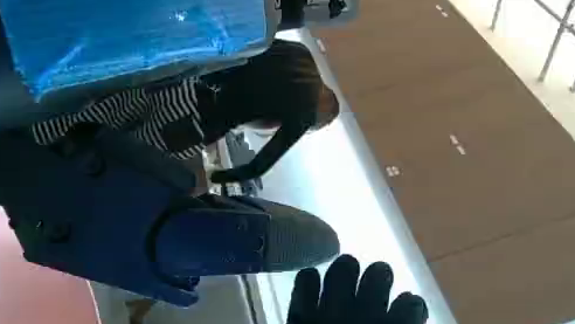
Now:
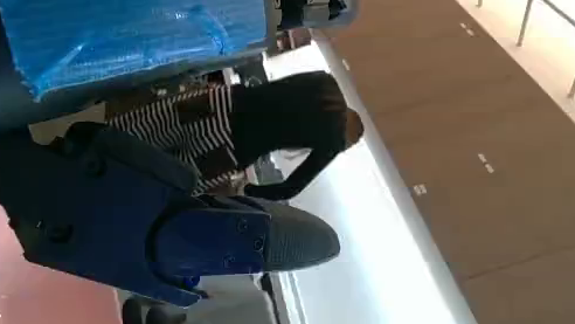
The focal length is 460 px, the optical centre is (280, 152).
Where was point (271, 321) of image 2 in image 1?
[243, 300]
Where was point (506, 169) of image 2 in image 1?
[477, 150]
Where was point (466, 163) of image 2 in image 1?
[439, 144]
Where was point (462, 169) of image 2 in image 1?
[434, 150]
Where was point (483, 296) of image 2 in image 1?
[452, 275]
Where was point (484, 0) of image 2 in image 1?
out of view
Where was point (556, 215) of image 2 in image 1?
[524, 196]
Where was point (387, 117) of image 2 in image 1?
[362, 98]
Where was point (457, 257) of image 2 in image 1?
[428, 237]
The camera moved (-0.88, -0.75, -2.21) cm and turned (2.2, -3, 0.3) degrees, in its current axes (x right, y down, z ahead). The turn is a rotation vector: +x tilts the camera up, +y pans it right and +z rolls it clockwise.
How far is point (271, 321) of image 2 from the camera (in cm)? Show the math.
In image 1: (243, 300)
Lens distortion: small
Without the rotation = (243, 300) rotated by (-2.2, 3, -0.3) degrees = (268, 319)
Shift in x = 268 − 271 = -3 px, too small to triangulate
Depth by eye ≈ 159.8 cm
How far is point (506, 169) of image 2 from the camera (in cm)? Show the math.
In image 1: (477, 150)
Lens distortion: small
Without the rotation = (477, 150) rotated by (-2.2, 3, -0.3) degrees = (506, 167)
Shift in y = 167 − 169 = -2 px, too small to triangulate
Depth by eye ≈ 223.4 cm
